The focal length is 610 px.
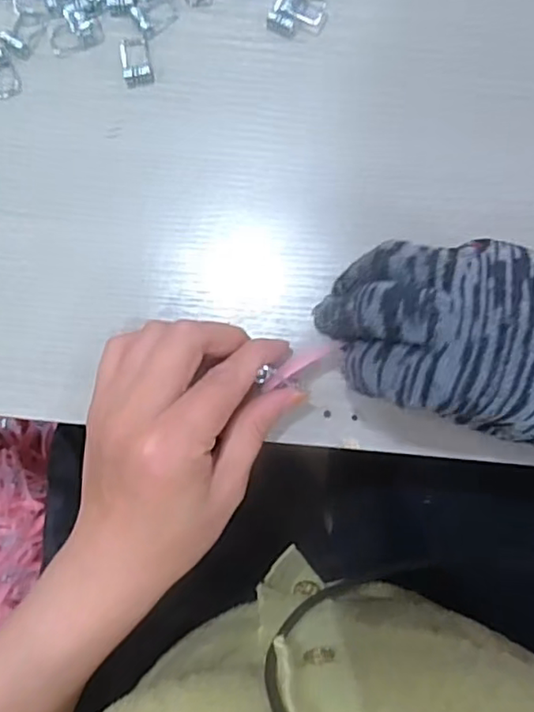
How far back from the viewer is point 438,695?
230 millimetres

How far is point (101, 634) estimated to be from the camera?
0.876ft

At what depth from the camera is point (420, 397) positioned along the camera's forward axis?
0.735ft

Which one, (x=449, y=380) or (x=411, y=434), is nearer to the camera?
(x=449, y=380)

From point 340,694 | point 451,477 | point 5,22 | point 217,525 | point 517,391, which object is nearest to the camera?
point 517,391

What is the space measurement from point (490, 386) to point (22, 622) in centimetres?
22.9

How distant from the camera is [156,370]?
25.4 centimetres

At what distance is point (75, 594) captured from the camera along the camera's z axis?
10.35 inches

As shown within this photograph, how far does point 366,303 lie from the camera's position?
0.734 ft

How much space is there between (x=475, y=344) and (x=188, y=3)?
0.763 ft

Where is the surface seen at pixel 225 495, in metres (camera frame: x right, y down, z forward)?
(-0.018, 0.062, 0.266)

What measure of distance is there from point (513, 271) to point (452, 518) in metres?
0.212

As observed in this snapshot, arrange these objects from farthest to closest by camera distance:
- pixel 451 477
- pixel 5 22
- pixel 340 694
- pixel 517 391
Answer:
pixel 451 477 > pixel 5 22 > pixel 340 694 > pixel 517 391

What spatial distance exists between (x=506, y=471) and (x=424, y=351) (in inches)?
8.25

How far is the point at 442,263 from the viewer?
23.0 centimetres

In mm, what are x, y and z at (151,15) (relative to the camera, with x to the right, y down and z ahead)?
(-58, -172, 316)

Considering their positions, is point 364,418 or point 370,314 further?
point 364,418

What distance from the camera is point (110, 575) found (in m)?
0.260

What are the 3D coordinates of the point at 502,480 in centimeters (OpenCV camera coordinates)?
(15.3, 8.2, 38.9)

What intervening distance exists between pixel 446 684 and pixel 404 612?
92mm

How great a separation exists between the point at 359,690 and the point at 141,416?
0.465 ft

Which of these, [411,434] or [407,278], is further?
[411,434]

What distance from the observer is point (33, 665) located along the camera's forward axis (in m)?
0.266
